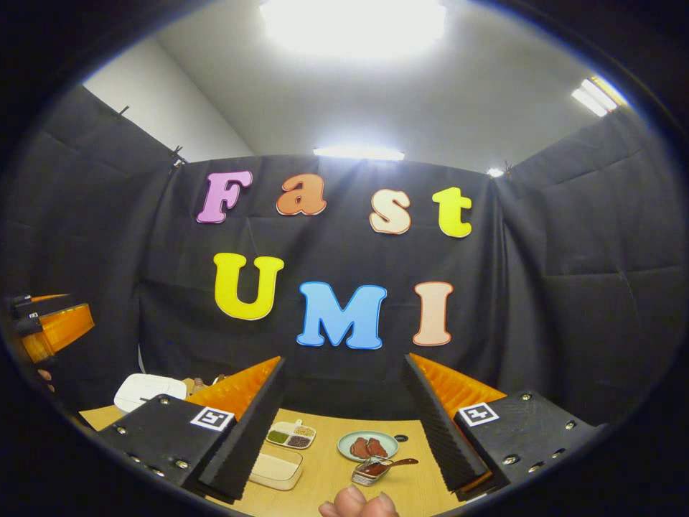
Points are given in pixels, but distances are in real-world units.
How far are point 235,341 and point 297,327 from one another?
297 mm

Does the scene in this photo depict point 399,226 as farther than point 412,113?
No

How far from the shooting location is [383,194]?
1.033m

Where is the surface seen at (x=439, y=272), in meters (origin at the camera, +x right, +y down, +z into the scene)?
(0.405, 0.066, 0.924)

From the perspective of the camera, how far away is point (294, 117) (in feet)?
7.670

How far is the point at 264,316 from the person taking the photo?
0.876 metres

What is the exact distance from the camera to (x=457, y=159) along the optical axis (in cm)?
270.9

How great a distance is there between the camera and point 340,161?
1.090 meters

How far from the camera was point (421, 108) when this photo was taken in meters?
1.954

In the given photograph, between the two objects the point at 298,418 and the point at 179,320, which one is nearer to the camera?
the point at 298,418

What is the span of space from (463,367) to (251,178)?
1428 millimetres

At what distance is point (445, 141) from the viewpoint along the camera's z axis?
241.5cm

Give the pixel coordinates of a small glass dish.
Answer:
(371, 471)

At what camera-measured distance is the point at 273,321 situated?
884 mm

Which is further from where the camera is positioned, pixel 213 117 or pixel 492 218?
pixel 213 117

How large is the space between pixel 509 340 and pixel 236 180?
4.913 ft

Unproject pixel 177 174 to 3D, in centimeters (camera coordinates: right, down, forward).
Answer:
(-99.8, -58.4, 102.5)

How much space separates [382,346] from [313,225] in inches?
25.48
